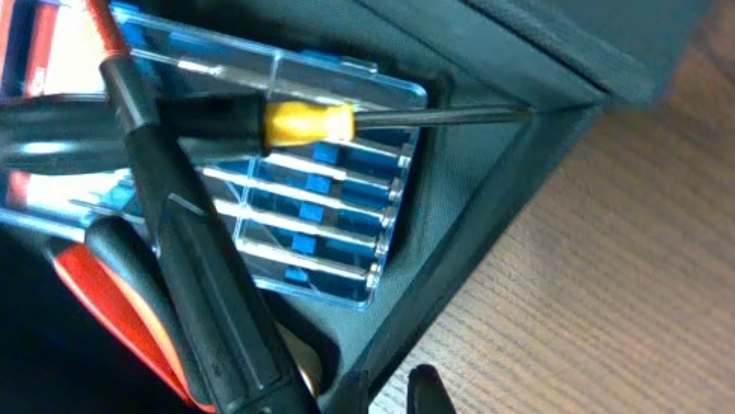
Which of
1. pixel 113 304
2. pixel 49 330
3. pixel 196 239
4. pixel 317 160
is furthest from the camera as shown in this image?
pixel 49 330

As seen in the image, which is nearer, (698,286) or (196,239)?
(196,239)

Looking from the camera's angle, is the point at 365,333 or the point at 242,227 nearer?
the point at 242,227

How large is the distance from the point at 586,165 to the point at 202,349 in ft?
0.409

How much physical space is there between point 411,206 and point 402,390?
7.0cm

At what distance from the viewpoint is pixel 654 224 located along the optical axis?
155 mm

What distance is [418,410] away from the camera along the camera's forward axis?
0.075 meters

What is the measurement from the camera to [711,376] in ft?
0.525

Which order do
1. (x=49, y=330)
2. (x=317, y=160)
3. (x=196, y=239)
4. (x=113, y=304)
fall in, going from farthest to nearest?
(x=49, y=330) → (x=113, y=304) → (x=317, y=160) → (x=196, y=239)

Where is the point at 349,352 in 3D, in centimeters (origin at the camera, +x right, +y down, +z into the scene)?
(-0.7, 5.3, 17.7)

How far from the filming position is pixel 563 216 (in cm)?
15.9

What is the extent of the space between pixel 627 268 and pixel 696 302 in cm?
2.5

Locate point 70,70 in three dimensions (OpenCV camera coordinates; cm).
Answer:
(-9.1, -4.2, 14.9)

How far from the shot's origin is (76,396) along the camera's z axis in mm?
190

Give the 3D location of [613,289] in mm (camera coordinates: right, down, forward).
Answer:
(81, 27, 161)

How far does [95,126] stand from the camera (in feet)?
0.407

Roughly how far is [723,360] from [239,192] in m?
0.165

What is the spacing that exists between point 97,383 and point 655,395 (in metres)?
0.214

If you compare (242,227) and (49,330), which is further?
(49,330)

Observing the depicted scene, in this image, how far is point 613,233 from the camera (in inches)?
6.20

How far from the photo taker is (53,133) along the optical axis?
12.3cm

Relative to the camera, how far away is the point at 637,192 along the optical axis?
6.08 inches

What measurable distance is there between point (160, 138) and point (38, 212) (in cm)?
7.3
